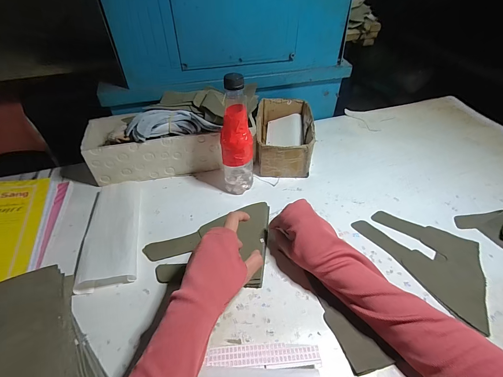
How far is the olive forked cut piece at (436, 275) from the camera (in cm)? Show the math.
Endpoints: (358, 220), (489, 335)
Physical size ≈ 27.7 cm
Apparent size = sqrt((489 - 358)^2 + (335 - 220)^2) = 174 px
Focal length ≈ 280 px
Distance = focal length * physical size / apparent size = 280 * 27.7 / 174 = 44.6 cm
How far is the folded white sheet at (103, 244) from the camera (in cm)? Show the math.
Endpoints: (111, 185), (105, 286)
Physical size ≈ 17.1 cm
Apparent size = sqrt((111 - 105)^2 + (286 - 185)^2) = 101 px
Distance = focal length * physical size / apparent size = 280 * 17.1 / 101 = 47.4 cm
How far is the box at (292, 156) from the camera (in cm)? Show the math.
Endpoints: (282, 98), (282, 177)
Physical size ≈ 17.2 cm
Apparent size = 177 - 98 = 79 px
Distance = focal length * physical size / apparent size = 280 * 17.2 / 79 = 61.0 cm
